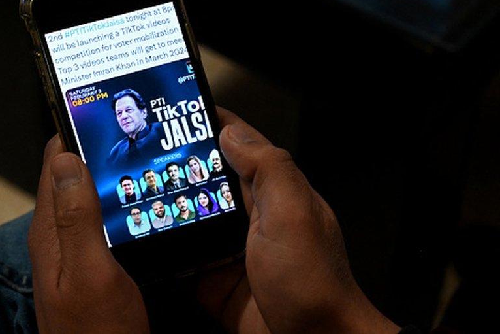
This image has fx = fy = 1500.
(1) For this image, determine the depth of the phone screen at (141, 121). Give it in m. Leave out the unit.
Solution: 0.657
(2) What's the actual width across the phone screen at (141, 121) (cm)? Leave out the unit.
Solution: 5.8
